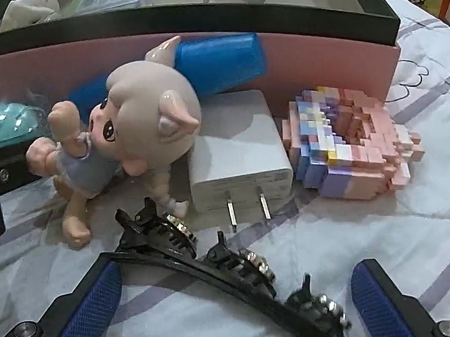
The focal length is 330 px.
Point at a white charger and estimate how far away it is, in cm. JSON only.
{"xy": [239, 163], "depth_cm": 12.0}
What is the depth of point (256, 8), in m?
0.12
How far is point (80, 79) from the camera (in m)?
0.15
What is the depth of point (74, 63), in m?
0.14
